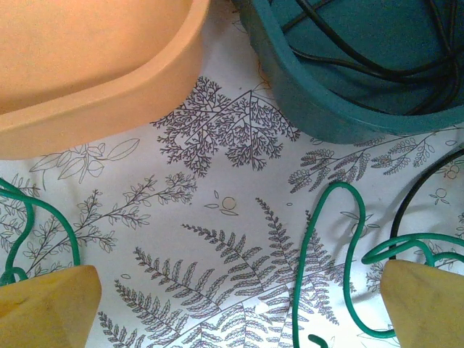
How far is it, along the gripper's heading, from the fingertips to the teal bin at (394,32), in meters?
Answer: 0.121
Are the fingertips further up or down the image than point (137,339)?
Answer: up
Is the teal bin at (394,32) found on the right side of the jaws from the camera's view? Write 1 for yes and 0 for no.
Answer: 1
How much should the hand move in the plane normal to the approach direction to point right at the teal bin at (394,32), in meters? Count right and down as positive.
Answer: (0.094, -0.075)
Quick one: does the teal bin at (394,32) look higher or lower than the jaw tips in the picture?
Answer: higher
